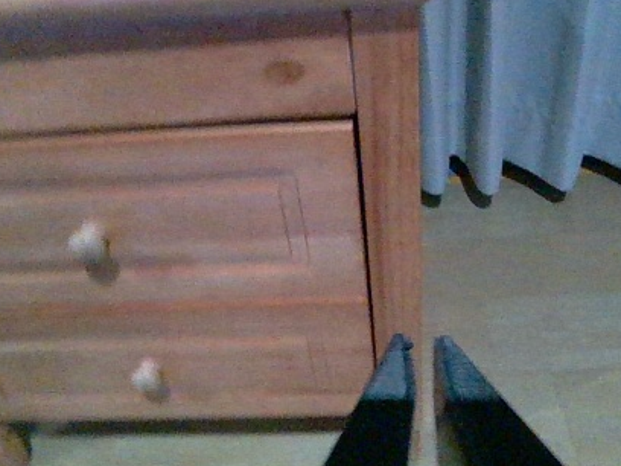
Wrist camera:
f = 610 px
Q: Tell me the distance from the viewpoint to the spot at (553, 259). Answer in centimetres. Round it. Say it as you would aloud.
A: eighty-five centimetres
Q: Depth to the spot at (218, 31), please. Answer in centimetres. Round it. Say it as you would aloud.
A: thirty-five centimetres
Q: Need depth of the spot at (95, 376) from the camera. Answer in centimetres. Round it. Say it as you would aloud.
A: fifty-six centimetres
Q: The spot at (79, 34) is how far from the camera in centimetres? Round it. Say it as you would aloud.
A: thirty-five centimetres
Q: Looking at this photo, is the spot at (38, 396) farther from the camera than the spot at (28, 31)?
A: yep
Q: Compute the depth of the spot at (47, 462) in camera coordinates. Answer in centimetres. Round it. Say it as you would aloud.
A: seventy centimetres
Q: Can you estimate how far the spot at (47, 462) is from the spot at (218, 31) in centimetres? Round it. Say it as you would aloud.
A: fifty-six centimetres
